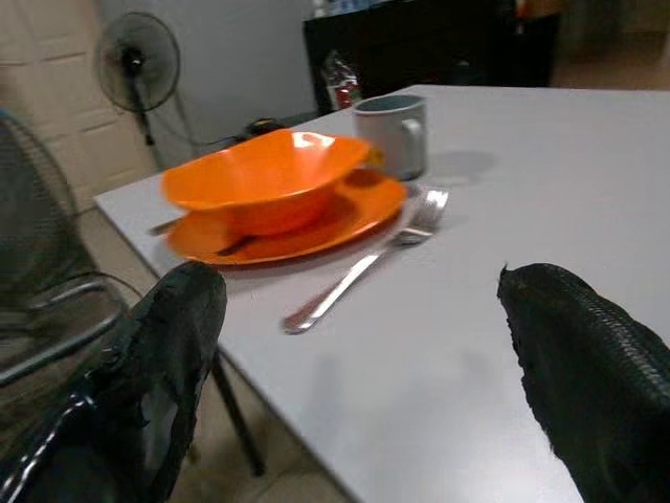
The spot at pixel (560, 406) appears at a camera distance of 8 centimetres.
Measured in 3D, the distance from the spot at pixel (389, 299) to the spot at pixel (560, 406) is 22 centimetres.
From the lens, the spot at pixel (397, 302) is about 29 centimetres away.
